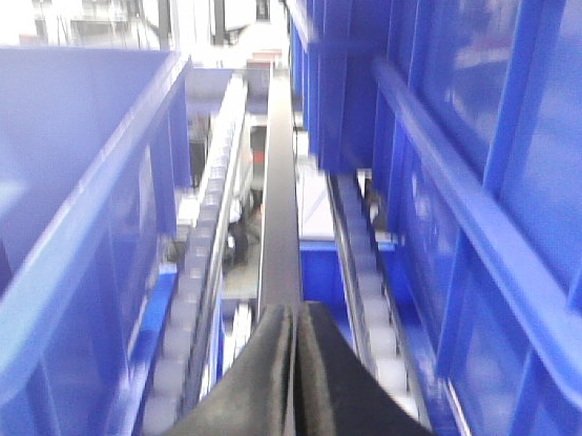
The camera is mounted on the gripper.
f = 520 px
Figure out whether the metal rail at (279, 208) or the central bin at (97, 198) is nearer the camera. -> The central bin, I think.
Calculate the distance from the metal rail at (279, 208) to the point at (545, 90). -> Approximately 36.4 cm.
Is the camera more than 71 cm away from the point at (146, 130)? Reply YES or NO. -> NO.
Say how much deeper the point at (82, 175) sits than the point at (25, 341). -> Depth difference is 44.7 cm.
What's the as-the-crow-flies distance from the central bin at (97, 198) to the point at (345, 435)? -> approx 25.3 cm
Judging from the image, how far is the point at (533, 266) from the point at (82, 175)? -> I get 55.1 cm.
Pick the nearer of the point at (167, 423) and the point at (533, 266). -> The point at (533, 266) is closer.
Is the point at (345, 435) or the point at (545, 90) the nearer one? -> I'd say the point at (345, 435).
